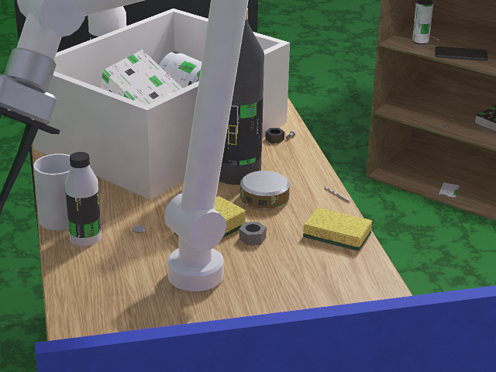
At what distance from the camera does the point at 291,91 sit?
395.8cm

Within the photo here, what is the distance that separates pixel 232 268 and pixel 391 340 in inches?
16.22

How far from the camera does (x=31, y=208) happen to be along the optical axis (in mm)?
3126

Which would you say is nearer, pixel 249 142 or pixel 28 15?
pixel 28 15

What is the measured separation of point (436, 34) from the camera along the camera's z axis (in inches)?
125.42

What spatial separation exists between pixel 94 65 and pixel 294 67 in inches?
92.01

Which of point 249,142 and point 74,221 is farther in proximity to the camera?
point 249,142

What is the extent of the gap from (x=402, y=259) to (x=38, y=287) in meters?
1.053

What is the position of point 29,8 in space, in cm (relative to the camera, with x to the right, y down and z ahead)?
(-27.9, -22.7, 126.0)

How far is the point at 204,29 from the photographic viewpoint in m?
2.007

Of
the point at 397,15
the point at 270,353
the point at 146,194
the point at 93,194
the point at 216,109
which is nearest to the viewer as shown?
the point at 270,353

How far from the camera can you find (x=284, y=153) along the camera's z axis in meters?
1.866

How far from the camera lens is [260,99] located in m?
1.704

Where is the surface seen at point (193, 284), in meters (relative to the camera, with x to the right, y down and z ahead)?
(-0.081, 0.146, 1.461)

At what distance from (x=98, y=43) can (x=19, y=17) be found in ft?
1.333

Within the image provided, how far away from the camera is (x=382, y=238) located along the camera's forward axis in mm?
3010

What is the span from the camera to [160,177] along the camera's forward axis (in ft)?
5.607
